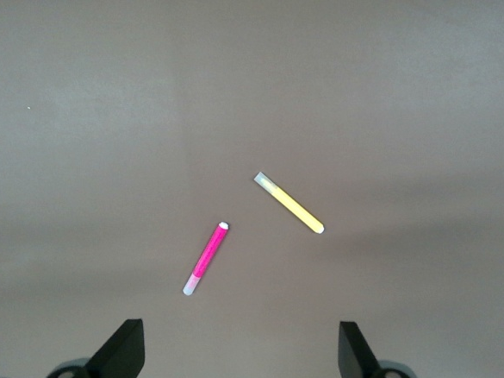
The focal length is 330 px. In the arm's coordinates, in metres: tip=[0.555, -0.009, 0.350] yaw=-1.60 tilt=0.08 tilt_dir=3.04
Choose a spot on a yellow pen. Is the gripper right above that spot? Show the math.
Yellow pen: pixel (261, 179)
Spot straight below the gripper: (258, 202)
Error right in the image ≈ 0.005 m
Error up in the image ≈ 0.036 m
Image right, in the arm's axes = (cos(yaw), sin(yaw)) = (cos(-1.60), sin(-1.60)) = (-0.029, -1.000)
Image up, in the arm's axes = (-sin(yaw), cos(yaw)) = (1.000, -0.029)
Move = error right × image right + error up × image up = 0.005 × (-0.029, -1.000) + 0.036 × (1.000, -0.029) = (0.036, -0.006) m
Target = tip + move = (0.555, -0.009) + (0.036, -0.006) = (0.591, -0.015) m
Distance to move = √(0.036² + (-0.006)²) = 0.036 m
Lined up (within 0.02 m)? 0.036 ≥ 0.02, so no
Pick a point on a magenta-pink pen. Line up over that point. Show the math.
Magenta-pink pen: pixel (219, 233)
Spot straight below the gripper: (258, 202)
Error right in the image ≈ -0.062 m
Error up in the image ≈ -0.047 m
Image right, in the arm's axes = (cos(yaw), sin(yaw)) = (cos(-1.60), sin(-1.60)) = (-0.029, -1.000)
Image up, in the arm's axes = (-sin(yaw), cos(yaw)) = (1.000, -0.029)
Move = error right × image right + error up × image up = -0.062 × (-0.029, -1.000) + (-0.047) × (1.000, -0.029) = (-0.045, 0.063) m
Target = tip + move = (0.555, -0.009) + (-0.045, 0.063) = (0.510, 0.054) m
Distance to move = √((-0.045)² + 0.063²) = 0.077 m
Lined up before moving (within 0.02 m)? 0.077 ≥ 0.02, so no
